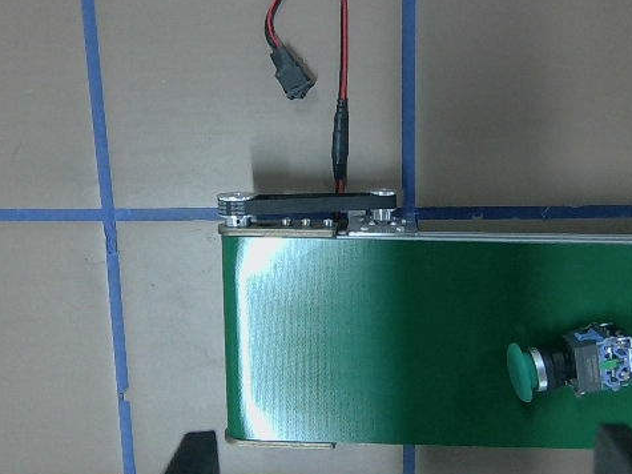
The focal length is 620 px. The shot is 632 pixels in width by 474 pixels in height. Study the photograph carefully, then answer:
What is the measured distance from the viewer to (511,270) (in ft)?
1.330

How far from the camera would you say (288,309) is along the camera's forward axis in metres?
0.425

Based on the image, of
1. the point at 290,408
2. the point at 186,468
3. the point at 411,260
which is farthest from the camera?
the point at 290,408

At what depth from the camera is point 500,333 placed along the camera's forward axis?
415mm

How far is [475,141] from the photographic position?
0.459m

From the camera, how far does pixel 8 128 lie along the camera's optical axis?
1.621 ft

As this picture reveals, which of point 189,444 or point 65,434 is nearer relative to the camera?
point 189,444

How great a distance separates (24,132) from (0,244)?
0.309 ft

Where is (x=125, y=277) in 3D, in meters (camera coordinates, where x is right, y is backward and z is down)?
(-0.153, -0.511, 0.033)

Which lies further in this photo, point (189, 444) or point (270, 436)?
point (270, 436)

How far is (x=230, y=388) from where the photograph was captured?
1.452 ft

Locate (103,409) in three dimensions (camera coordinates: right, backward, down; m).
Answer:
(-0.179, -0.538, 0.146)

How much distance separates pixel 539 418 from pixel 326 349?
0.511ft

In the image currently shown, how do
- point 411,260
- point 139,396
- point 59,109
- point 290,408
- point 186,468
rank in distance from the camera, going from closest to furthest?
point 186,468 → point 411,260 → point 290,408 → point 59,109 → point 139,396

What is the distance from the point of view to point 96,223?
503mm

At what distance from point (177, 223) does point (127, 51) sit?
0.136 m

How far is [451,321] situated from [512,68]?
7.56 inches

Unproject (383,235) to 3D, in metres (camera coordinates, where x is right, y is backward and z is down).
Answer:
(0.045, -0.411, -0.001)

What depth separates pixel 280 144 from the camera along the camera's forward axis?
1.558 ft

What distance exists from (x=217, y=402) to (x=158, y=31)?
0.301 meters

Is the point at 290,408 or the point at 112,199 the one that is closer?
the point at 290,408

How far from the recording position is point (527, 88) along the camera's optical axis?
448mm

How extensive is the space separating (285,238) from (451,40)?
0.629 feet
